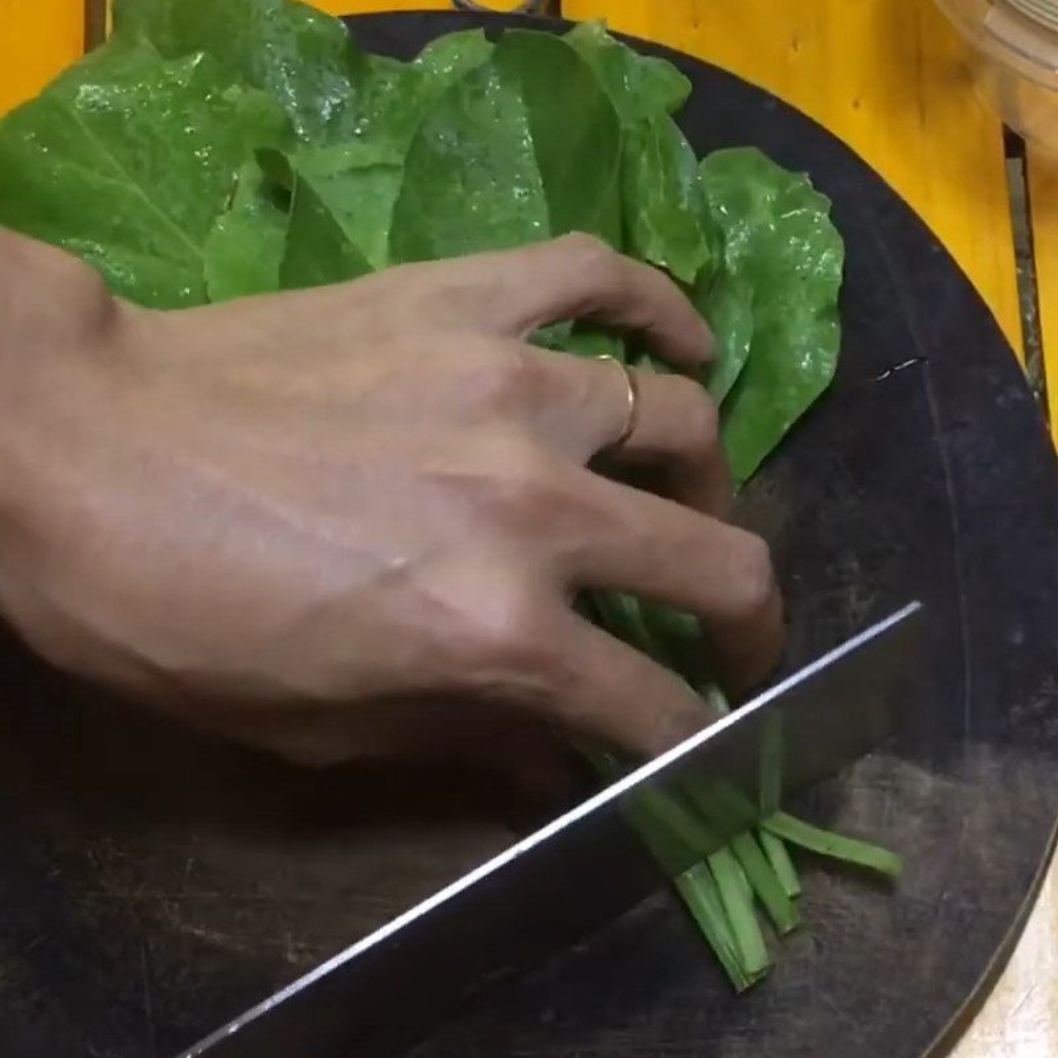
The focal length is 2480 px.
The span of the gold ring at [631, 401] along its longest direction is two centimetres.
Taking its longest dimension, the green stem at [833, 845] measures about four centimetres.
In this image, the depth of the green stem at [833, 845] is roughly sixty-two centimetres.
